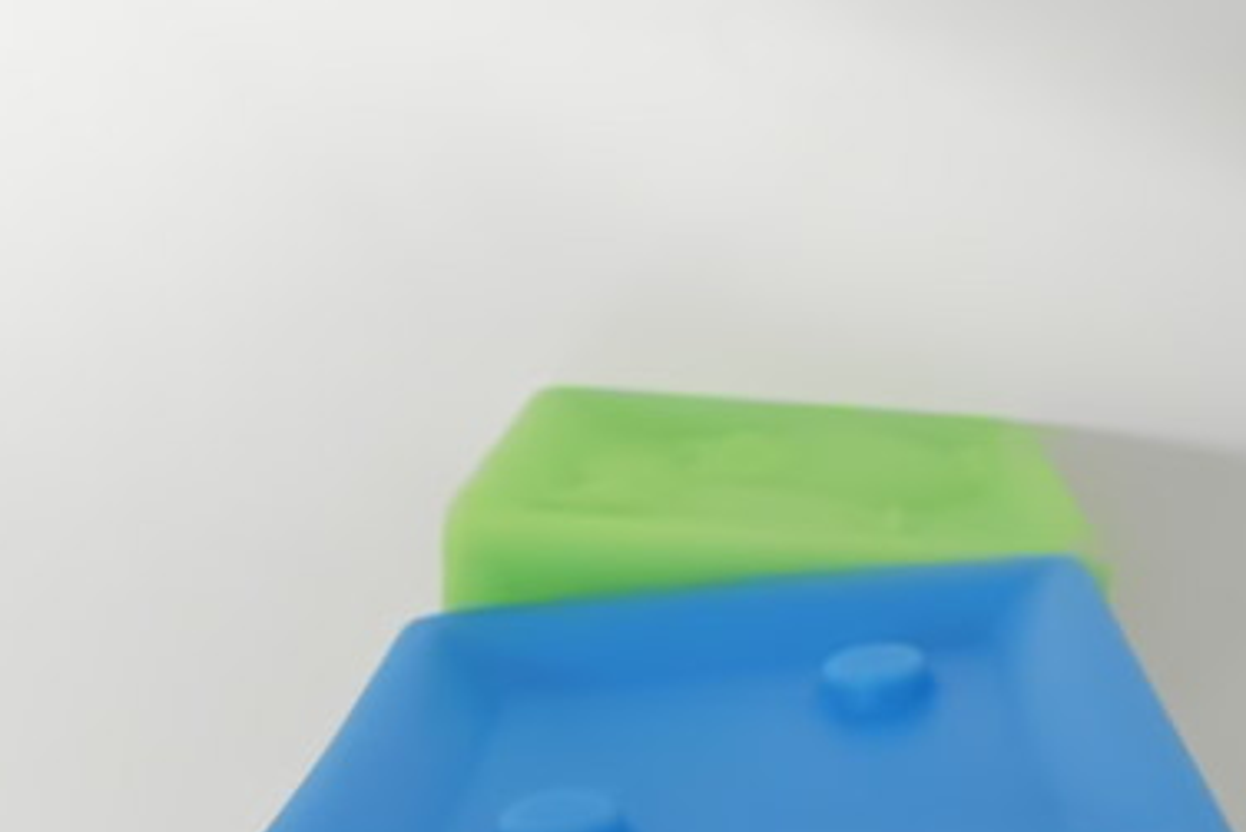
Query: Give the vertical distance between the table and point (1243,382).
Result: 0.000 m
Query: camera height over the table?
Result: 0.175 m
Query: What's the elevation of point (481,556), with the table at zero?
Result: 0.050 m
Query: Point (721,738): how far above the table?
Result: 0.076 m
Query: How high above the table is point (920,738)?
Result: 0.078 m
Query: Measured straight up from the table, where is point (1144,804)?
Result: 0.092 m
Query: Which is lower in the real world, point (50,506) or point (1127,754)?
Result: Point (50,506)
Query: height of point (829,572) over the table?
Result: 0.049 m
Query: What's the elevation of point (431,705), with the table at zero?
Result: 0.069 m
